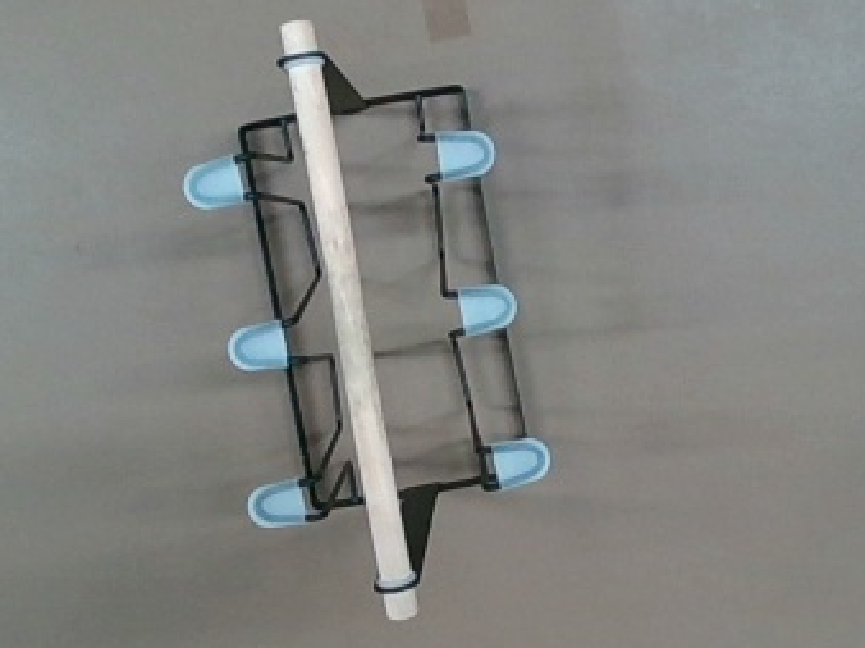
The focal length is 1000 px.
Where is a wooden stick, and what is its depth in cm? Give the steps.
Location: (300, 52)
Edge pixels: (296, 21), (402, 618)
Span in pixels = √((402 − 296)² + (618 − 21)²) = 606 px
True span ≈ 24.8 cm
Depth = focal length × true span ÷ span in pixels = 1000 × 24.8 ÷ 606 = 40.9 cm
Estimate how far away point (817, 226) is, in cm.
57.2
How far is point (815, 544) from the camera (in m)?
0.593
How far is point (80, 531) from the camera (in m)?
0.598
